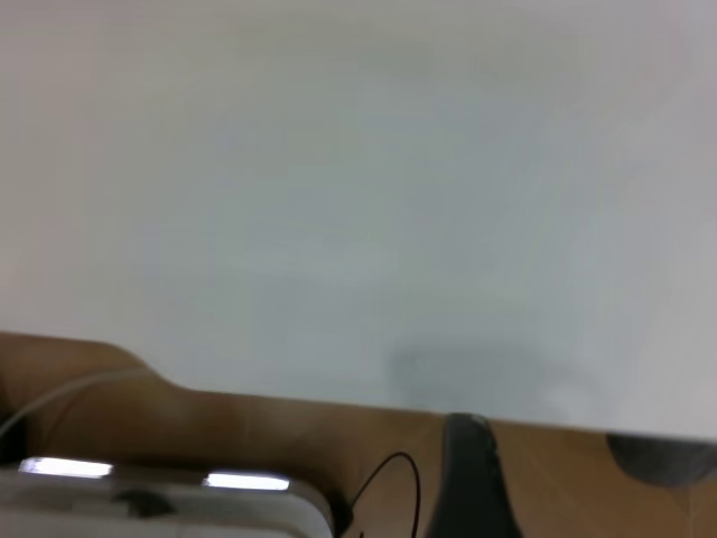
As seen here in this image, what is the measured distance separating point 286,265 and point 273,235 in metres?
0.021

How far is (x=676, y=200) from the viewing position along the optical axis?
45.5 centimetres

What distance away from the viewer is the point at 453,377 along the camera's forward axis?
44.5 centimetres

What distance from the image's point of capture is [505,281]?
450 millimetres

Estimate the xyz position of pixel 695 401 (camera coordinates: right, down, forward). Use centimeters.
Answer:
(22.1, 8.2, 44.4)

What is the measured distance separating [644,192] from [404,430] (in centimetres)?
22.4

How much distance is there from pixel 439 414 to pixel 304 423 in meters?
0.088

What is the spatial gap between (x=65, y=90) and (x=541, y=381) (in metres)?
0.369

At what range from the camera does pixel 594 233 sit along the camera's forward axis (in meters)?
0.453

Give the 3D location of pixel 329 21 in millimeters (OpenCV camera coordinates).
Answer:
(-15, -171, 463)

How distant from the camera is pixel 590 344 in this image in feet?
1.466

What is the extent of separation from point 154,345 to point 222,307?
0.165 feet

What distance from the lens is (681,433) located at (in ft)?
1.451

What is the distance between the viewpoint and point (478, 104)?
459mm

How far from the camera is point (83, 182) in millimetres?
454

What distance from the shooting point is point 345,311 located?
44.8cm

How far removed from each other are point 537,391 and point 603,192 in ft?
0.457

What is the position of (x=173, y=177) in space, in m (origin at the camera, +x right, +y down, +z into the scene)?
(-0.119, -0.065, 0.455)
